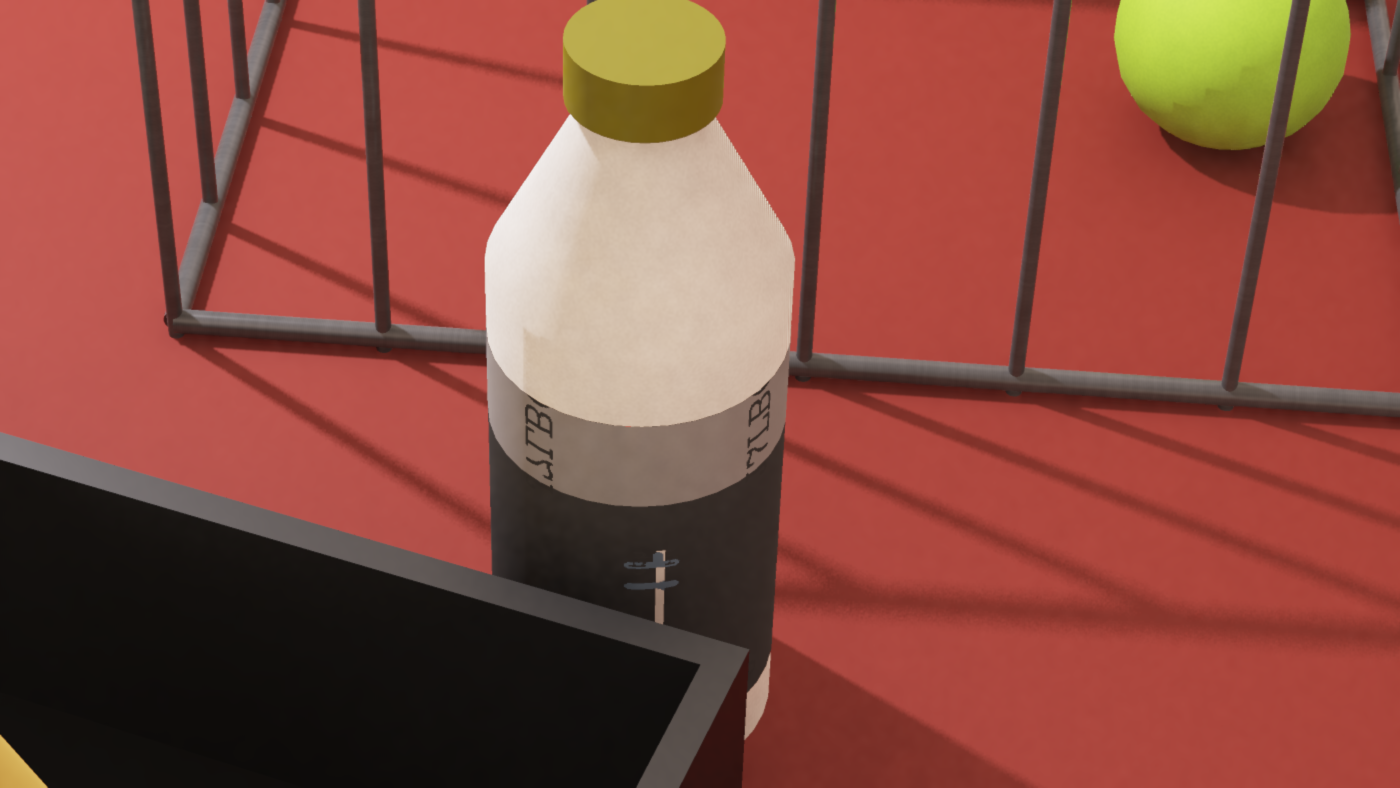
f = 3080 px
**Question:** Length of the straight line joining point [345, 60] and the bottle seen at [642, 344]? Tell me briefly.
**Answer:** Somewhere around 301 mm.

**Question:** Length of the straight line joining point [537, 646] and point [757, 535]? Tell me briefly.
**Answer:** Somewhere around 58 mm.

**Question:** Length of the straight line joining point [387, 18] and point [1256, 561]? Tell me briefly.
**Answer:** Somewhere around 304 mm.

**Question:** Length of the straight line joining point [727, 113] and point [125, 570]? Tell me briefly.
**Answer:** Somewhere around 272 mm.

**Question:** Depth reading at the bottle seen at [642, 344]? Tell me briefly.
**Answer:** Depth: 579 mm.

